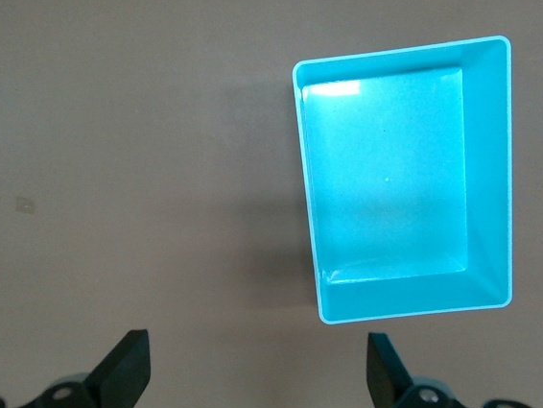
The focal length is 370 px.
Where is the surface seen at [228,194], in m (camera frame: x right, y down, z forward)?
(-0.062, -0.014, 0.544)

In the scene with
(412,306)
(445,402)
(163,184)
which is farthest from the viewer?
(163,184)

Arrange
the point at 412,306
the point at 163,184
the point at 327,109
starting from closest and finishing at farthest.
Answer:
the point at 412,306
the point at 327,109
the point at 163,184

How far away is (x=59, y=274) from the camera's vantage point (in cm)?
58.5

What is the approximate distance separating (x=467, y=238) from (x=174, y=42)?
499 mm

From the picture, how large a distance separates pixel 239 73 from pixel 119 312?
40.8cm

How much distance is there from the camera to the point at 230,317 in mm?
578

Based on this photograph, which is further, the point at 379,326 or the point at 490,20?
the point at 379,326

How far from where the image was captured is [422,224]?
1.743 feet

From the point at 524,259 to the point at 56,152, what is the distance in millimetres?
706

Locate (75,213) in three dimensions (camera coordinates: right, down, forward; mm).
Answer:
(-294, 14, 566)

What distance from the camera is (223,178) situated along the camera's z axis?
1.774 feet

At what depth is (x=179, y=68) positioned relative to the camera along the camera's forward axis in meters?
0.518

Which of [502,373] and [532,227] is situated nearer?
[532,227]

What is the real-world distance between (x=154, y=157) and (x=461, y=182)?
1.449ft

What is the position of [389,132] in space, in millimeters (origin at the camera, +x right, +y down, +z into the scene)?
(166, -101, 513)

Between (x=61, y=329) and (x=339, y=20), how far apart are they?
24.68 inches

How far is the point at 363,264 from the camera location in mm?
549

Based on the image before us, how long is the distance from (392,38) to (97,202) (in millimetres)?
480

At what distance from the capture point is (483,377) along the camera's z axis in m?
0.566

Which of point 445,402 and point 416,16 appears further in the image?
point 416,16

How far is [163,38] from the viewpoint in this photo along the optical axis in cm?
51.3

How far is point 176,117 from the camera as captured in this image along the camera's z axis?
1.739ft
